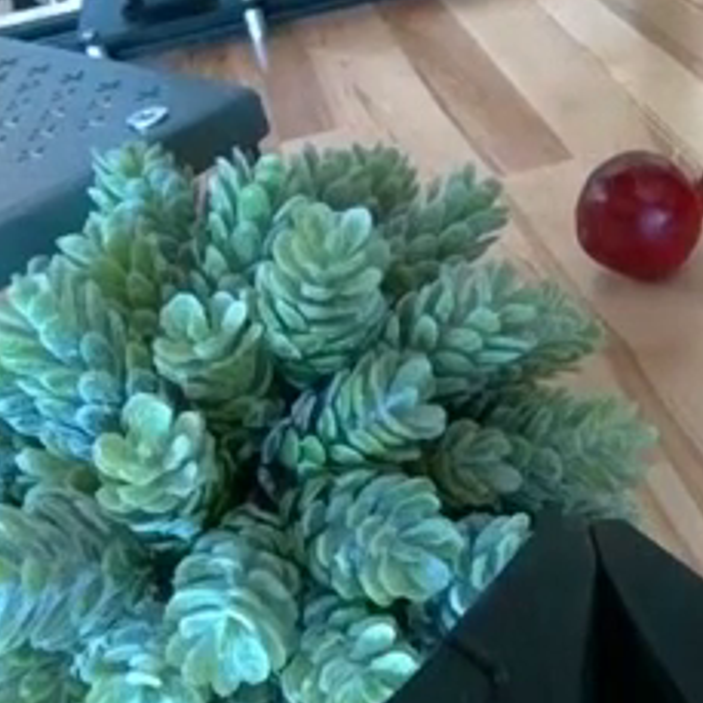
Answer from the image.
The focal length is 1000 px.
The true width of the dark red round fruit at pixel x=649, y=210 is 0.048 metres.
